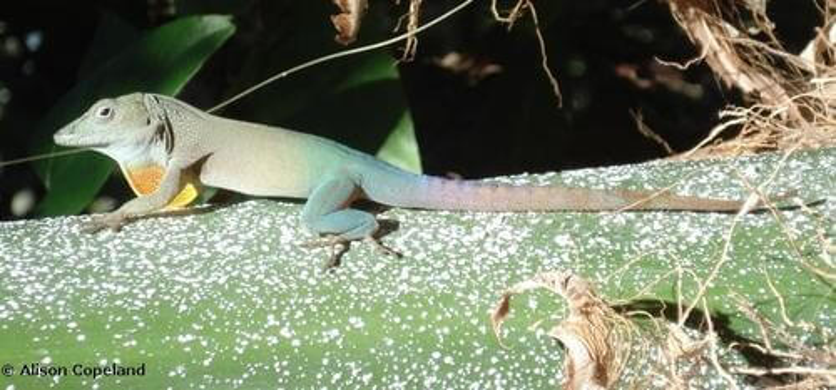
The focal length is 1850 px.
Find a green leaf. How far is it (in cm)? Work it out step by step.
Pixel: (117, 79)
Endpoints: (37, 213), (203, 15)
Span in pixels = √((203 - 37)² + (213 - 15)²) = 258 px
True span ≈ 6.8 cm
Depth = focal length · true span / span in pixels = 1850 · 6.8 / 258 = 48.8 cm
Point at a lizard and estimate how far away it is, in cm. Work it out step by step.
Pixel: (305, 173)
Endpoints: (54, 138), (736, 208)
Span in pixels = √((736 - 54)² + (208 - 138)²) = 686 px
True span ≈ 16.0 cm
Depth = focal length · true span / span in pixels = 1850 · 16.0 / 686 = 43.1 cm
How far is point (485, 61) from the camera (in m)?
0.572
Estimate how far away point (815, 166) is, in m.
0.386
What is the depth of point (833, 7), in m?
0.431
